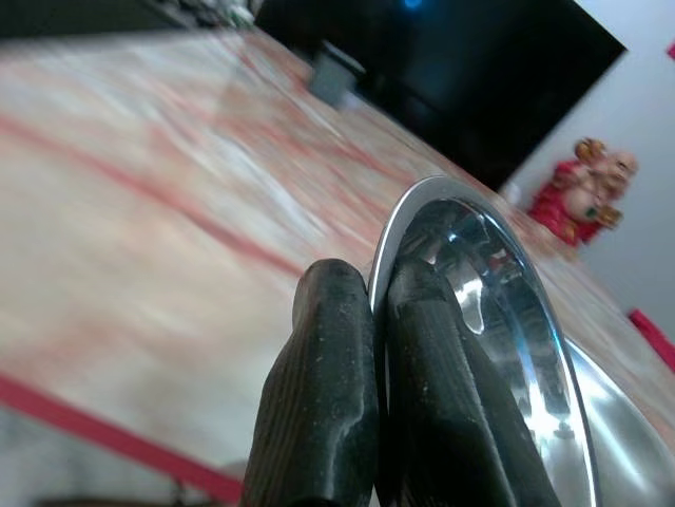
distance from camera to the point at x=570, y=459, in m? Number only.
0.164
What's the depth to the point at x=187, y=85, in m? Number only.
0.424
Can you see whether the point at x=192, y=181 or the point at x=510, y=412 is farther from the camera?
point at x=192, y=181
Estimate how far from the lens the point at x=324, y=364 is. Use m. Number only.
0.060
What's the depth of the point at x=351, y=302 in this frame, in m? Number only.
0.073
